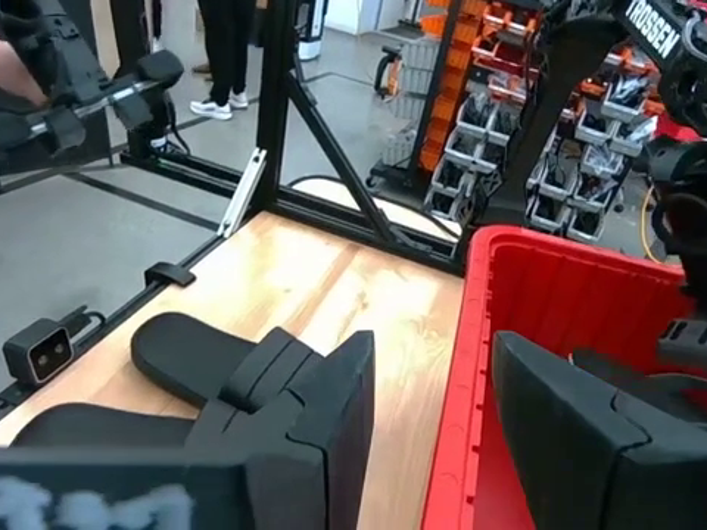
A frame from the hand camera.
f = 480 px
Prompt: Need the closer of the wooden table at [340, 301] and the red bin at [504, 308] to the camera.
Response: red bin

Prompt: How far is it from the wooden table at [340, 301] over to pixel [55, 367], in centimetres? Digits only.
Response: 33.1

Prompt: Is it the case that pixel [55, 367] is closer to the camera than pixel [589, 130]? Reply YES or NO.
Response: YES

Prompt: From where this photo was taken, how far away is the black slide at [693, 398], in centimetres? Digits only.
Response: 43.3

